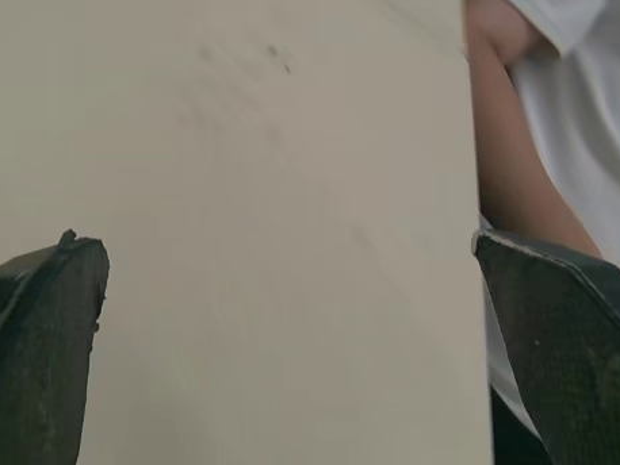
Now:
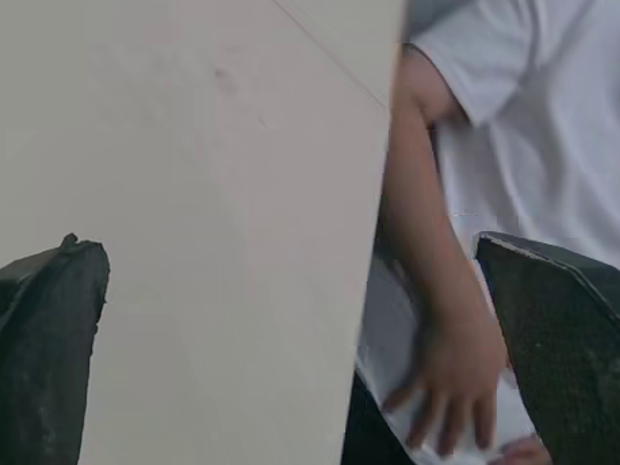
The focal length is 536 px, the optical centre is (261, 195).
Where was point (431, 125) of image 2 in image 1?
[507, 66]
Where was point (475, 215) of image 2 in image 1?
[573, 156]
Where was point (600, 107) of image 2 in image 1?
out of view
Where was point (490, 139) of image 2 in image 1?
[580, 68]
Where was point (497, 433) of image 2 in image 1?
out of view
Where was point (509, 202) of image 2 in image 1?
[612, 136]
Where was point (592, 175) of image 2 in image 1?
out of view
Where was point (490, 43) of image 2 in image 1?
out of view
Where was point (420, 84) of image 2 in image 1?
[488, 20]
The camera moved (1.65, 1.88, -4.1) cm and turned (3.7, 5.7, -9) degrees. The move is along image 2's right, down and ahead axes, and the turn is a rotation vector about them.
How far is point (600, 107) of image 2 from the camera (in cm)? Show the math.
Match in image 1: out of view, so can't triangulate
Estimated depth ≈ 59.1 cm
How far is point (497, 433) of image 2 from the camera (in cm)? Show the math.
Match in image 1: out of view, so can't triangulate
Estimated depth ≈ 50.1 cm
